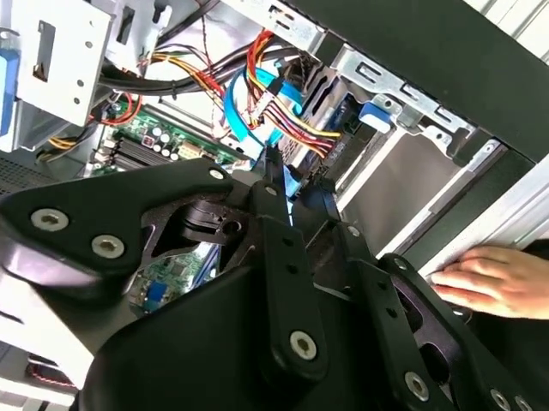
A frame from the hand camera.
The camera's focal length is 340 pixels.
Question: Is the spot at pixel (105, 297) or the spot at pixel (410, 43) the nearer one? Tell me briefly.
Answer: The spot at pixel (105, 297).

Question: How much is the distance from the spot at pixel (389, 196) to the spot at pixel (16, 228)? In centimeters, please. Tell me briefly.
Answer: Around 25.2 centimetres, point to point.

Question: What is the depth value of the spot at pixel (389, 196)? In centimeters, please. Tell me briefly.
Answer: Somewhere near 27.1 centimetres.

Question: What distance is there between the spot at pixel (410, 43) and the spot at pixel (516, 52)? In centimeters, please. Tell me briefly.
Answer: Estimated: 4.7 centimetres.

Question: Need depth of the spot at pixel (107, 285) from the camera. In centimeters, please. Tell me briefly.
Answer: The camera is 6.5 centimetres from the spot at pixel (107, 285).

